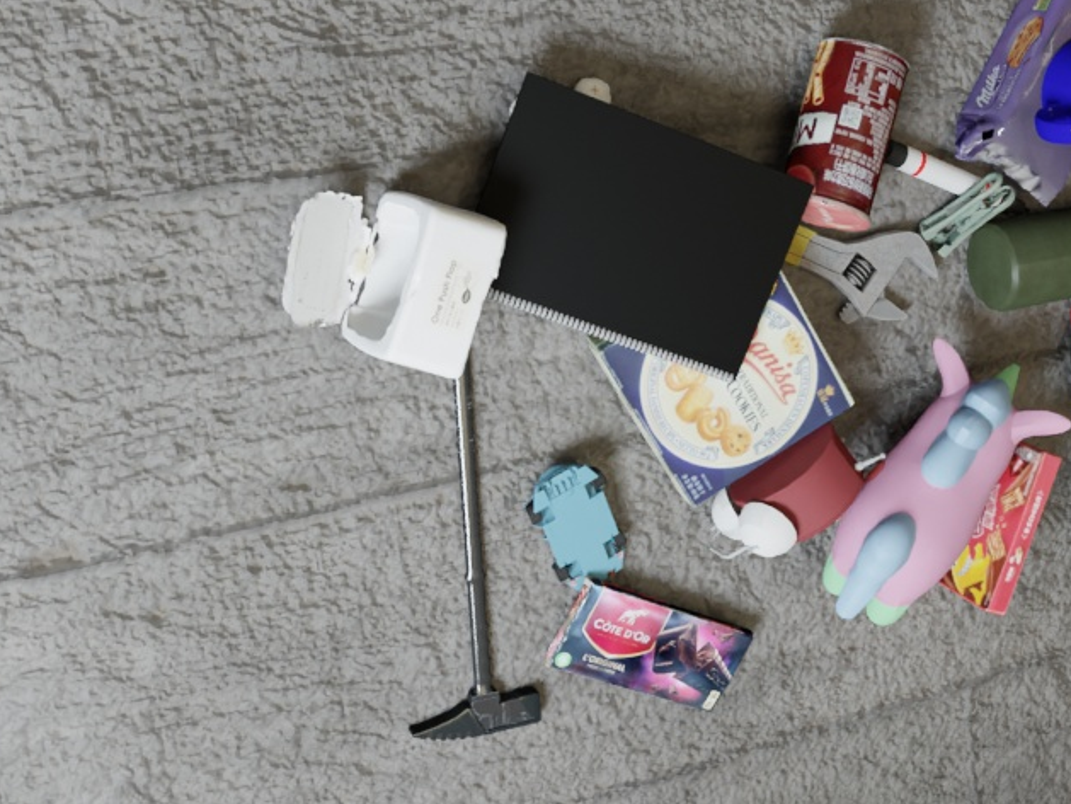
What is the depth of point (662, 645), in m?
1.164
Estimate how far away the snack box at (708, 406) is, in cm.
112.8
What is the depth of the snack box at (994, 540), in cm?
124.6
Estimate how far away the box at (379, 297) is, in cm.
97.8
